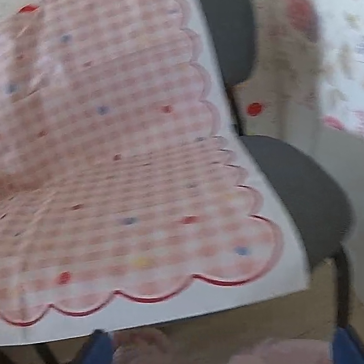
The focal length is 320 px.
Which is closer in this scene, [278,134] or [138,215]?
[138,215]

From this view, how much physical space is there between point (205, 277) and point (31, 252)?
217 mm

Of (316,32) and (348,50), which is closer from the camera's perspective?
(348,50)

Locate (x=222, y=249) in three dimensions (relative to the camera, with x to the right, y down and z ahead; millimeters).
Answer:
(39, 64, 302)

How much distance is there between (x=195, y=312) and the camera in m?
0.271

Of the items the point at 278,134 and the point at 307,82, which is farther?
the point at 278,134

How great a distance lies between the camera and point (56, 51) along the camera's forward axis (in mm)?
535

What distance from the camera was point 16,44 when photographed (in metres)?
0.515

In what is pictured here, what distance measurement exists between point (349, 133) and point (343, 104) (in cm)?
6.4

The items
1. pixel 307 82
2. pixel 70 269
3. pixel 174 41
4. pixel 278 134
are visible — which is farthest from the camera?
pixel 278 134

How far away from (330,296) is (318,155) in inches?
14.73

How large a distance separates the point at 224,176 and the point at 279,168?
0.074m

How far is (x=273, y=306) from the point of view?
0.774 m

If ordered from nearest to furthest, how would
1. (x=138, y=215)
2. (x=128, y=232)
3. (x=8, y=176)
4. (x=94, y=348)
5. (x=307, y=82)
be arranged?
(x=94, y=348)
(x=128, y=232)
(x=138, y=215)
(x=8, y=176)
(x=307, y=82)

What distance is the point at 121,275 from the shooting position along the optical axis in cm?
30.1

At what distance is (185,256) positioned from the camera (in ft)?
1.007

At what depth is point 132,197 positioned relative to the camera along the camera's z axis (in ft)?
1.434

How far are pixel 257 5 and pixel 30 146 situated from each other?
2.117 ft

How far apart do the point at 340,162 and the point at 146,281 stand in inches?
22.70

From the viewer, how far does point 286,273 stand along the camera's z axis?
27.7 cm

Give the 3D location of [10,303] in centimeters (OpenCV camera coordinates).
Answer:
(-19.3, 12.1, 30.3)

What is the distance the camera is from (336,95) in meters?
0.636

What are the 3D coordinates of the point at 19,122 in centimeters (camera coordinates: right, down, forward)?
(-30.7, -12.6, 55.7)
